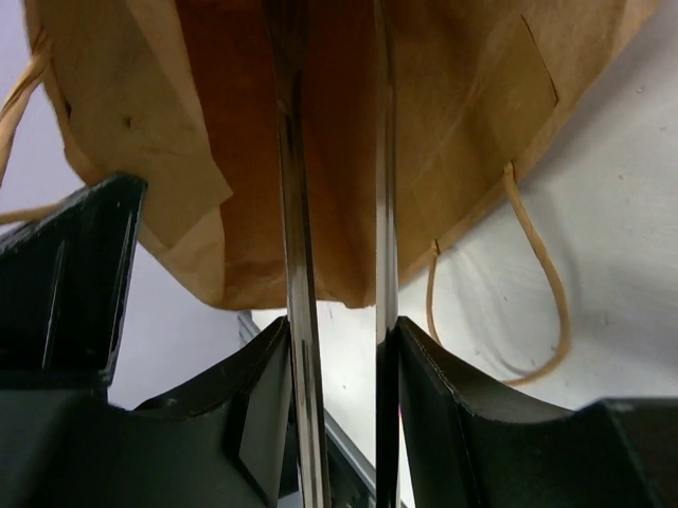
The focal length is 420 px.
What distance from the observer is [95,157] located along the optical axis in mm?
141

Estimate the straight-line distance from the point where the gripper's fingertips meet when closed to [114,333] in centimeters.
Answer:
9.8

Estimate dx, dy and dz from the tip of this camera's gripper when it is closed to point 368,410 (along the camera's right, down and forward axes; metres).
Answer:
(0.019, 0.111, 0.211)

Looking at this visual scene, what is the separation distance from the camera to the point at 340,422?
16.31 inches

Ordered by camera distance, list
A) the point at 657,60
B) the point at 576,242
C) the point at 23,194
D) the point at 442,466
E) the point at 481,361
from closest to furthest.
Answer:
the point at 442,466 < the point at 657,60 < the point at 576,242 < the point at 481,361 < the point at 23,194

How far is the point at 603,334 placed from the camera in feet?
0.559

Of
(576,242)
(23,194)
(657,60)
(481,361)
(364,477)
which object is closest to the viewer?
(657,60)

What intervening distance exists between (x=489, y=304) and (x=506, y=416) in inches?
6.44

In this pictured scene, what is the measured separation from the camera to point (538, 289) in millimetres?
194

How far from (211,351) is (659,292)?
0.656 m

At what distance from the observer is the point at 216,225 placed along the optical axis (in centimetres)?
18.8

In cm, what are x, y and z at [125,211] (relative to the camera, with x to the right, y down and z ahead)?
(-8.6, -1.9, 16.0)

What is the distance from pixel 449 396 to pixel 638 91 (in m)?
0.137

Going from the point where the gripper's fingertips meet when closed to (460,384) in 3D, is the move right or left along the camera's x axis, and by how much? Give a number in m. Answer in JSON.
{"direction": "right", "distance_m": 0.025}

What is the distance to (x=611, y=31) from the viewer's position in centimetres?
14.3

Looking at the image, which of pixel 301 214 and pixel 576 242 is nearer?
pixel 301 214

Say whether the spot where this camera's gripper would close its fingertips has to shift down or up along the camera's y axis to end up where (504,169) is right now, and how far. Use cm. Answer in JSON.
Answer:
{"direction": "up", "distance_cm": 5.9}

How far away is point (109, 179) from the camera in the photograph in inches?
5.98

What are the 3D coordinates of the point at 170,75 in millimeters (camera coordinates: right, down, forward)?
(-60, -63, 140)

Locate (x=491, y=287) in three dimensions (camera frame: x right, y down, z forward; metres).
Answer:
(0.076, 0.014, 0.220)

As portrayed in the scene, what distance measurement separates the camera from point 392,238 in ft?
0.478

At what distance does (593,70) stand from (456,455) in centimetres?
14.8

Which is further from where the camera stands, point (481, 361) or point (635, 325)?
point (481, 361)

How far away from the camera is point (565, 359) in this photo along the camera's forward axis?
0.187 metres

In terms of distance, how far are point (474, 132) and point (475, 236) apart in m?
0.057

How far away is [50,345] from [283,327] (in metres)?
0.099

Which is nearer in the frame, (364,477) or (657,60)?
(657,60)
